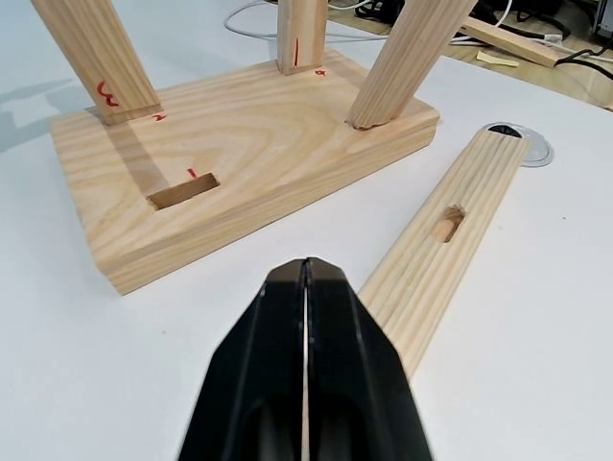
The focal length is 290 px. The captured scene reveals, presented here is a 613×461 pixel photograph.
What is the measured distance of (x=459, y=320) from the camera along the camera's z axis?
14.4 cm

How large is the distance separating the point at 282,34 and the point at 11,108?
240 millimetres

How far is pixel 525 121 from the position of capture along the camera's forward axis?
263mm

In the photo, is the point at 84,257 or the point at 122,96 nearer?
the point at 84,257

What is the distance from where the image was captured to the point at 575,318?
146 mm

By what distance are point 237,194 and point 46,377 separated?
11.7cm

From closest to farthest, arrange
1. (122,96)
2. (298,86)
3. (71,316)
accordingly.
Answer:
(71,316), (122,96), (298,86)

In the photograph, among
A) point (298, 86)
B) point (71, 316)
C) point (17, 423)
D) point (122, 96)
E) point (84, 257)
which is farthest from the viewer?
point (298, 86)

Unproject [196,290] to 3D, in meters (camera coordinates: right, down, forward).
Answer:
(-0.057, 0.031, 0.149)

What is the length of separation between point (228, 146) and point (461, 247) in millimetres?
146

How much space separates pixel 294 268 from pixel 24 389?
131 mm

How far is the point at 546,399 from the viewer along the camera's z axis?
0.122m

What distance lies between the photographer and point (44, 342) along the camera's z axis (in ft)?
0.425

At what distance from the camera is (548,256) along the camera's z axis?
0.171 m

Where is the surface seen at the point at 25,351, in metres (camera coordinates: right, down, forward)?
(-0.127, 0.054, 0.127)

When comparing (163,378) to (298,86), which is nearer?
(163,378)

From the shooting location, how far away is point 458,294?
15.3 centimetres

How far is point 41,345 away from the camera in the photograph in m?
0.128

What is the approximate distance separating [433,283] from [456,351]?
3.3 centimetres

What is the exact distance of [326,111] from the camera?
0.211 metres

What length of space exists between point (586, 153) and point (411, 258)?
0.210m

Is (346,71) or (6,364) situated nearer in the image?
(6,364)

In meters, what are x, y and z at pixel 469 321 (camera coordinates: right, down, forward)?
(0.082, 0.045, 0.144)
